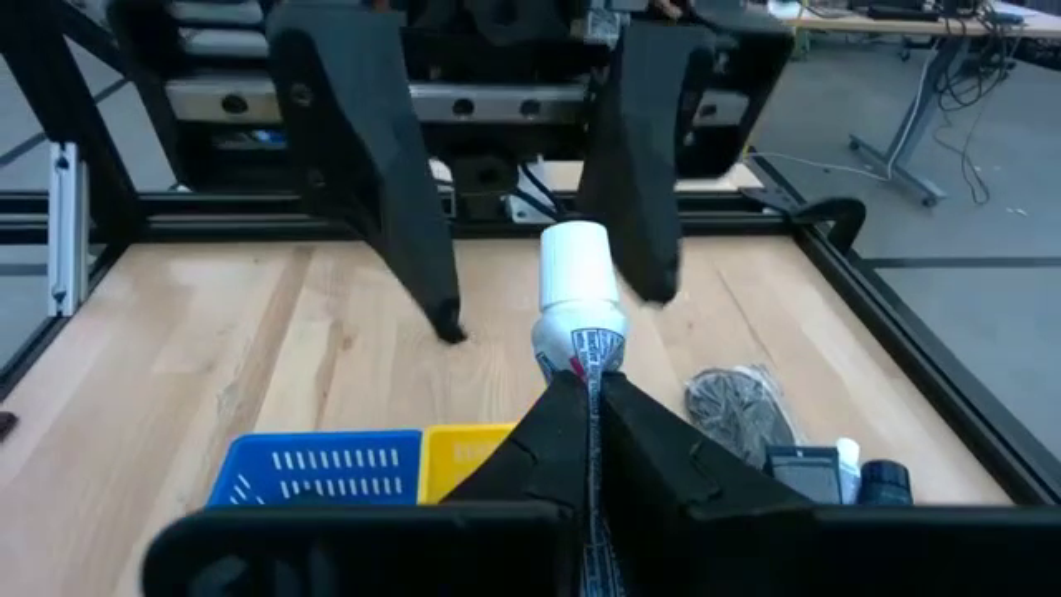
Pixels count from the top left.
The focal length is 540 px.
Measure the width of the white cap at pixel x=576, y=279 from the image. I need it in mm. 14 mm.
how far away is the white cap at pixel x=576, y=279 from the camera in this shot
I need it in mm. 108 mm.
